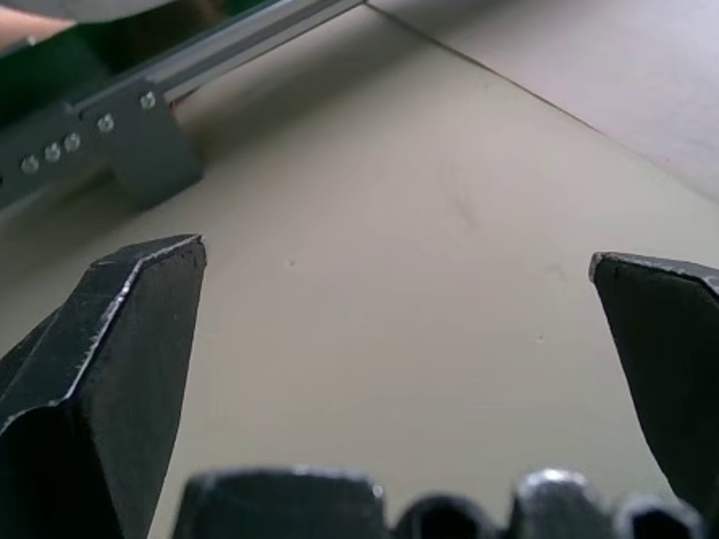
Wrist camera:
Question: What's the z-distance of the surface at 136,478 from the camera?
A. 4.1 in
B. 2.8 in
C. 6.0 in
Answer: B. 2.8 in

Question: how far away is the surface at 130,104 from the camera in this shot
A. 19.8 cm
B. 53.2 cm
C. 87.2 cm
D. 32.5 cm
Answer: D. 32.5 cm

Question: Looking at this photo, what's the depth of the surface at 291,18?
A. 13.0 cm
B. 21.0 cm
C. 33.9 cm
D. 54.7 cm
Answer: C. 33.9 cm

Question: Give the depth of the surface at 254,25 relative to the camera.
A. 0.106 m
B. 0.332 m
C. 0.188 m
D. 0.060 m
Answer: B. 0.332 m

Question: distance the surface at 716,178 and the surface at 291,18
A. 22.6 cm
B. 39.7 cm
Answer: A. 22.6 cm

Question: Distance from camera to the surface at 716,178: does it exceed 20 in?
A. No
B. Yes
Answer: A. No

